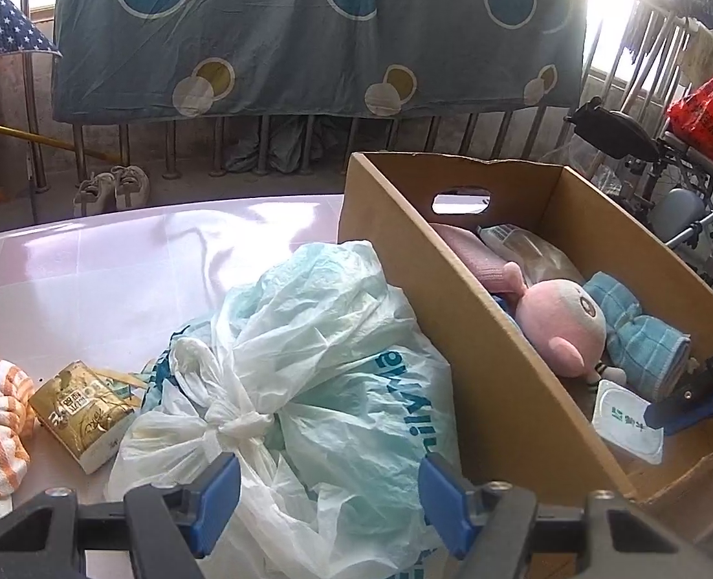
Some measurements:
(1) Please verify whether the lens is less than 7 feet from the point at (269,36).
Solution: yes
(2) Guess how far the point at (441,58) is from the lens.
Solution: 4.7 feet
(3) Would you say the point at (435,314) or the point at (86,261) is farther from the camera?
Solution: the point at (86,261)
